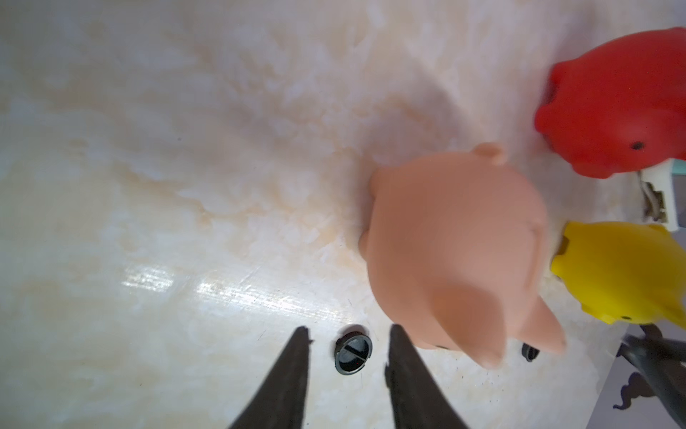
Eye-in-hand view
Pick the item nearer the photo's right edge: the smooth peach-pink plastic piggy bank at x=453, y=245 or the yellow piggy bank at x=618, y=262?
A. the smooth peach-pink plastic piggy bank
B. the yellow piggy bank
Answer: B
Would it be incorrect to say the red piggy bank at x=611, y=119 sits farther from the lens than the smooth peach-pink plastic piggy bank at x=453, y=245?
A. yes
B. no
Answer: B
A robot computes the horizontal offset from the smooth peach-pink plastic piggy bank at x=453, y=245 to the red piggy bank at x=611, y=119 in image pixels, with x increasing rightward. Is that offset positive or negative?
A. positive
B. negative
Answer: A
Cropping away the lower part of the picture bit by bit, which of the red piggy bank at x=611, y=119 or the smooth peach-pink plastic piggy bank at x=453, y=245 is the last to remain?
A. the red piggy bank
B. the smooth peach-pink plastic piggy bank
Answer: A
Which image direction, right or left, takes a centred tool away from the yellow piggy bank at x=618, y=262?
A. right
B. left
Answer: B
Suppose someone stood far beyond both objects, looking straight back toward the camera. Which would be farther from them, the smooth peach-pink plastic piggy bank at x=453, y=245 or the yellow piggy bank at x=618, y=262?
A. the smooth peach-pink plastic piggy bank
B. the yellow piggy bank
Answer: A
